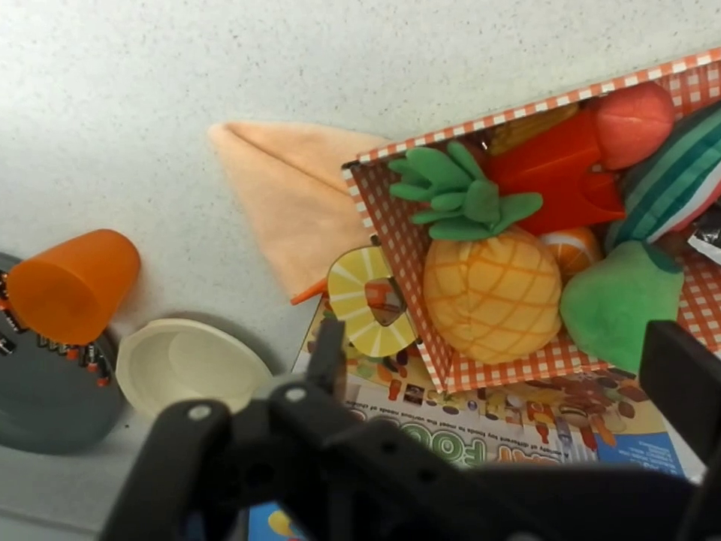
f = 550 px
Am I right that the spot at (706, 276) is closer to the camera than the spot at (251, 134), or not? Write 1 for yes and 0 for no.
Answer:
1
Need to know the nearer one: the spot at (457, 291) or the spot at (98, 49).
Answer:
The spot at (457, 291) sits closer.
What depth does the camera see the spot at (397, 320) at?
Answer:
Maybe 14 in.
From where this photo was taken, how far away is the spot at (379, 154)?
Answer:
Close to 12 in.
